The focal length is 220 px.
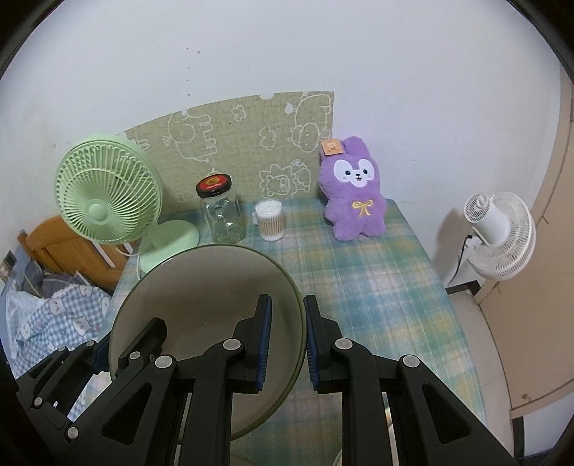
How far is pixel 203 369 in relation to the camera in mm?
63

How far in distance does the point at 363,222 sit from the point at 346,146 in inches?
6.69

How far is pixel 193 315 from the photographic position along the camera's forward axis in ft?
0.514

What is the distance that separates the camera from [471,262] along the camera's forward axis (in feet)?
1.681

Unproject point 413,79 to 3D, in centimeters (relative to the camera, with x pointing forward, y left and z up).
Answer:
(33.1, -29.0, 37.8)

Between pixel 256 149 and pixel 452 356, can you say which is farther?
pixel 256 149

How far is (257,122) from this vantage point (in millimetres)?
418

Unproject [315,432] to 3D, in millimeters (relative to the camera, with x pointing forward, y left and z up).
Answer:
(212, -40, -246)

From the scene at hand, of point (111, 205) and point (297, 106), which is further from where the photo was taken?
point (297, 106)

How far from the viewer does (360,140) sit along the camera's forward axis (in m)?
0.433

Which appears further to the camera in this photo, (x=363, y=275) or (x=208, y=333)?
(x=363, y=275)

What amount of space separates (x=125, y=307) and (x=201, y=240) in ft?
1.274

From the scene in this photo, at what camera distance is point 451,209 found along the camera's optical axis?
597mm

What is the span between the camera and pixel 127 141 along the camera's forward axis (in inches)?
9.13

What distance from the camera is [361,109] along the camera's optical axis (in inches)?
15.74

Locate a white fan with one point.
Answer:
[497,238]

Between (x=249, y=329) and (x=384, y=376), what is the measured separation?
0.059 metres

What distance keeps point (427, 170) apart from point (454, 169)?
0.111m
